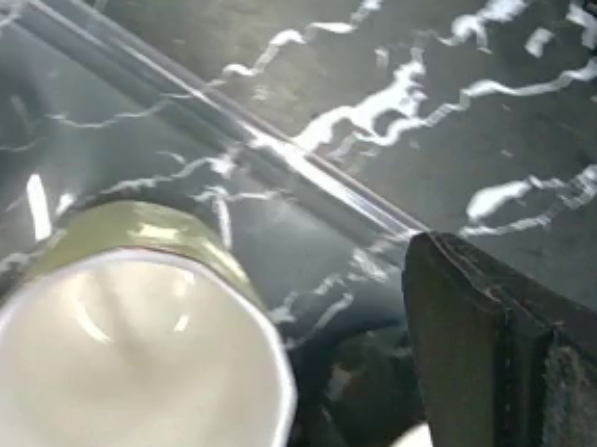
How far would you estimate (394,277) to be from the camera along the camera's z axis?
0.334m

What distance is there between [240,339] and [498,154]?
0.524 ft

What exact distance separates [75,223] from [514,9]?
187 mm

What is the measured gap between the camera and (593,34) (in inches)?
12.95

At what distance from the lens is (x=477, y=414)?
117 millimetres

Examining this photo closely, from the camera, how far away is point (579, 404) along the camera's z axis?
0.088m

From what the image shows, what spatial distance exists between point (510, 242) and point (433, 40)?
0.286 ft

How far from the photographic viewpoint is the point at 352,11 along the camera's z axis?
31.1 centimetres

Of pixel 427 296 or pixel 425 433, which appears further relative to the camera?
pixel 425 433

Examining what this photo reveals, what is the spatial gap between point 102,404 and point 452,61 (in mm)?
188

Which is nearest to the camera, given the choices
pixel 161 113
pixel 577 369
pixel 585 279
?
pixel 577 369

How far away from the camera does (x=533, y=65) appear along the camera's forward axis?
1.074 ft

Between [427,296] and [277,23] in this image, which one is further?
[277,23]

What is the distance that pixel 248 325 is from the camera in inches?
8.43

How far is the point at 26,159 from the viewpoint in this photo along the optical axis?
0.301m

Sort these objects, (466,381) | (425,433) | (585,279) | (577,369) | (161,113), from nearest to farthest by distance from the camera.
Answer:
1. (577,369)
2. (466,381)
3. (425,433)
4. (161,113)
5. (585,279)

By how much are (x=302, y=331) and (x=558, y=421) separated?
24.2 centimetres

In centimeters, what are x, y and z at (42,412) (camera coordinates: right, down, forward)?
(-6.5, 4.8, 20.7)

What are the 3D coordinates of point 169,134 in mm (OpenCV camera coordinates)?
(-49, -34, 309)

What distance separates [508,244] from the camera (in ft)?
1.115

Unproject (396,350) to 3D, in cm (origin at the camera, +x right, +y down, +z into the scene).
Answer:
(3.4, 4.5, 30.1)

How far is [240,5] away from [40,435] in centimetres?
17.3
